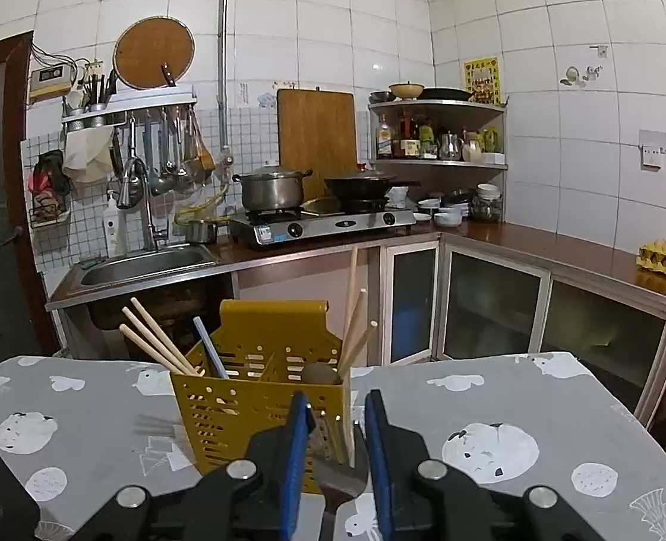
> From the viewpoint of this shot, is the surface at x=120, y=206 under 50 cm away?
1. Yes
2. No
2
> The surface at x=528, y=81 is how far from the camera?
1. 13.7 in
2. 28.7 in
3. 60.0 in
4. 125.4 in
3
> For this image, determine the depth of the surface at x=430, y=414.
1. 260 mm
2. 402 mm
2
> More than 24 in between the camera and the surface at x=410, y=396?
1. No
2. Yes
1
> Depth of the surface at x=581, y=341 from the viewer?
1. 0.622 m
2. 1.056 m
2
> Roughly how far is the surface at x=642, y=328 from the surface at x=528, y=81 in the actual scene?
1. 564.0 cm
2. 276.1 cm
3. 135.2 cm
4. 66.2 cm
3
